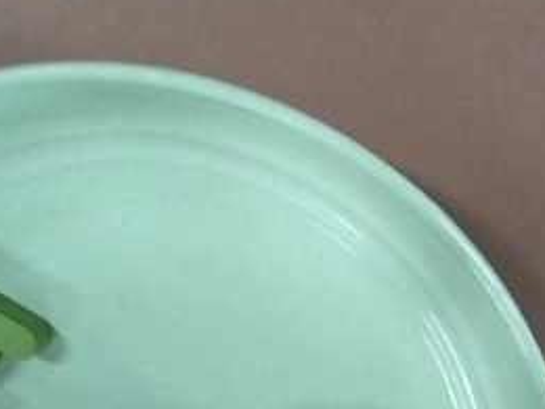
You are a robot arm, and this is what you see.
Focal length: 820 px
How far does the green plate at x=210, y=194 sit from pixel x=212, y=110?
2.5 centimetres
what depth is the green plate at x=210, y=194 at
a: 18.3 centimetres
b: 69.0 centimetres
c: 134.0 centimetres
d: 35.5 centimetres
a
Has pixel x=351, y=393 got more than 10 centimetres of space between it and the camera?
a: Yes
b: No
a
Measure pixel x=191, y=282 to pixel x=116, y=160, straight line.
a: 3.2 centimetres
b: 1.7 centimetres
a
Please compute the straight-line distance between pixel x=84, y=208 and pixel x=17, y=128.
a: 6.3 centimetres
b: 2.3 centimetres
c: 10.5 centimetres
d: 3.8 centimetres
b
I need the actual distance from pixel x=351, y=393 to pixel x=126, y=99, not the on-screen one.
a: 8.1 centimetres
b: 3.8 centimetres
a
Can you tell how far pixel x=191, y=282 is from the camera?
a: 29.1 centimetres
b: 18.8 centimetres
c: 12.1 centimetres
b
